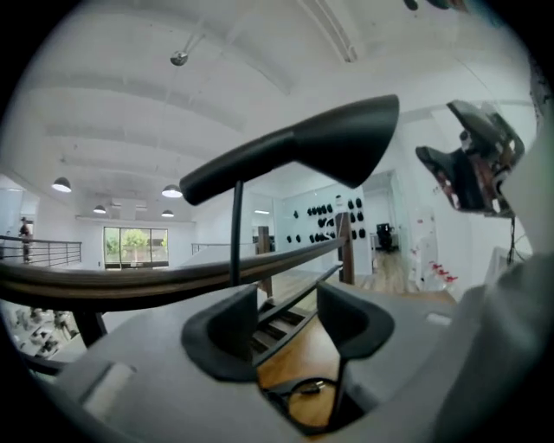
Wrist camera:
[request] Is the spot at pixel (246, 249) or the spot at pixel (244, 212) the nearer one? Tell me briefly.
[reply] The spot at pixel (246, 249) is the nearer one.
[request] In this image, which is closer: the spot at pixel (379, 227) or the thin stem @ (235, 234)? Tell me briefly.
[reply] The nearer one is the thin stem @ (235, 234).
[request] Compute the depth of the spot at pixel (382, 213) in camera coordinates. Answer in m. Tell me briefly.
[reply] Roughly 5.59 metres.
